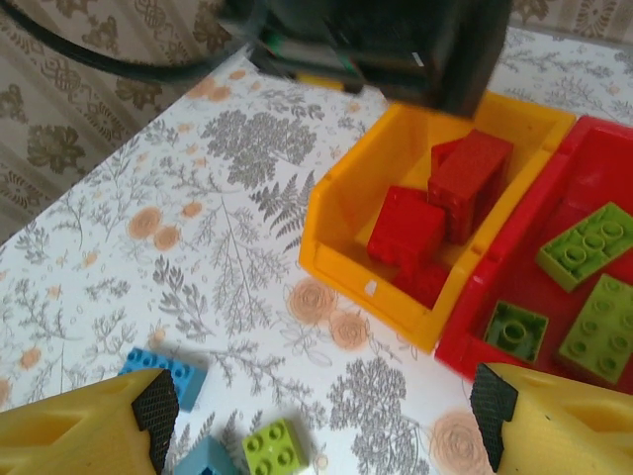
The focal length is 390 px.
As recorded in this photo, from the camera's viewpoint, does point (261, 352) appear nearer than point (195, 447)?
No

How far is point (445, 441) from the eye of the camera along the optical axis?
242 mm

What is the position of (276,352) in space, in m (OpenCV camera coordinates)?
(-0.034, 0.090, 0.301)

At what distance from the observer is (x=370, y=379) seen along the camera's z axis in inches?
10.76

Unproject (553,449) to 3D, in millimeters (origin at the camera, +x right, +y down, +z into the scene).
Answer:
(39, 35, 64)

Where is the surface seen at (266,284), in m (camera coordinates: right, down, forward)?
(-0.046, 0.041, 0.336)

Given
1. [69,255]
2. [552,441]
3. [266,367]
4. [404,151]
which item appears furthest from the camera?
[69,255]

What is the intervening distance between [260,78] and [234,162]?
0.475 ft

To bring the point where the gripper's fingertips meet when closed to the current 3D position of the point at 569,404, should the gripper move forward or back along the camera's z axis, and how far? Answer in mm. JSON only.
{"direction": "back", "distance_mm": 24}

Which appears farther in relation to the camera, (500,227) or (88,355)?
(88,355)

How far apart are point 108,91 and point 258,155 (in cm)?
26.3

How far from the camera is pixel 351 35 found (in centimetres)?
12.6

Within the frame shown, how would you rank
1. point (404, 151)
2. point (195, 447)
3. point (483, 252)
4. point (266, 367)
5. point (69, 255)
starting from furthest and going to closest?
1. point (69, 255)
2. point (404, 151)
3. point (266, 367)
4. point (195, 447)
5. point (483, 252)

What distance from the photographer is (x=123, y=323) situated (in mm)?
353

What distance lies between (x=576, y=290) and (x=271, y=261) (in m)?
0.235

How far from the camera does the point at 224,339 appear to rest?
318 millimetres

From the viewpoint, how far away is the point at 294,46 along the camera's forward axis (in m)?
0.143

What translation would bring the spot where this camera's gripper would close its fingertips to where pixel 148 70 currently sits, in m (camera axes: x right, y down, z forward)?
(-0.056, -0.089, 0.029)

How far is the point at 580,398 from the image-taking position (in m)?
0.071

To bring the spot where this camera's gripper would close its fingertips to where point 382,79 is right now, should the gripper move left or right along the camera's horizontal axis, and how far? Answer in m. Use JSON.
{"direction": "right", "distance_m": 0.021}

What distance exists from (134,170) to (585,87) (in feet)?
1.614

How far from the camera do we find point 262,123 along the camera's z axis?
45.2 cm

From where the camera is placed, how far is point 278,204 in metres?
0.381

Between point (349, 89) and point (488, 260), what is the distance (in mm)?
123

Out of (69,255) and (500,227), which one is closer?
(500,227)

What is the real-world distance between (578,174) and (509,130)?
0.058 meters

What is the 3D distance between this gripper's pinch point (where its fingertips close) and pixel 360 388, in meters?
0.194
